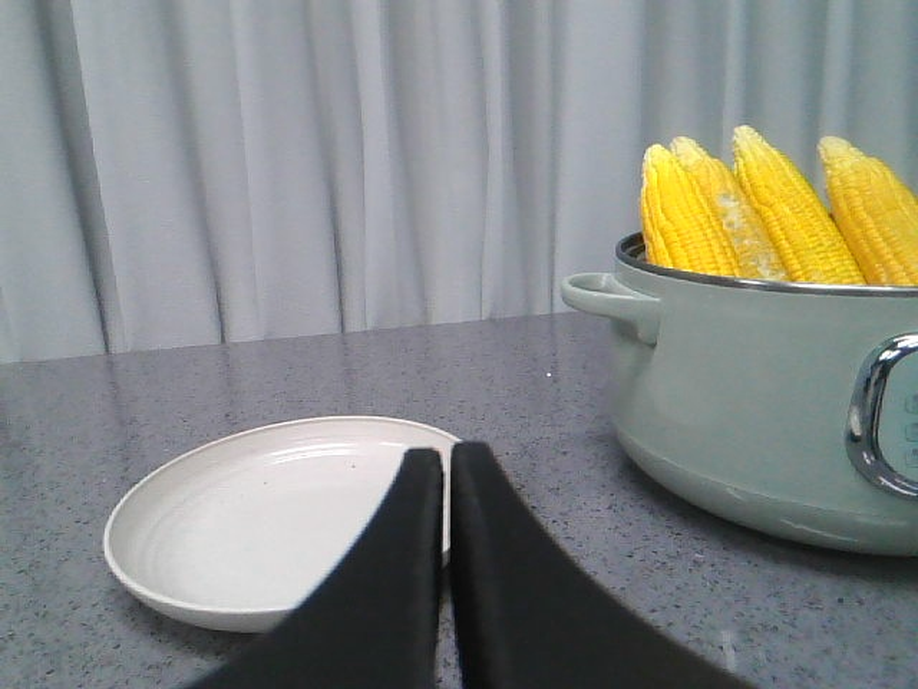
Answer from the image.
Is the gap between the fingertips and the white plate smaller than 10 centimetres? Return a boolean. False
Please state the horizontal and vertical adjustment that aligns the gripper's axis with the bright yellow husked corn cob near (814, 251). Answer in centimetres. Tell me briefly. Shift 23.4 centimetres to the right and 5.6 centimetres down.
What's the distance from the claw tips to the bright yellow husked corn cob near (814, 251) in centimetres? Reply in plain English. About 40.3 centimetres from the bright yellow husked corn cob near (814, 251).
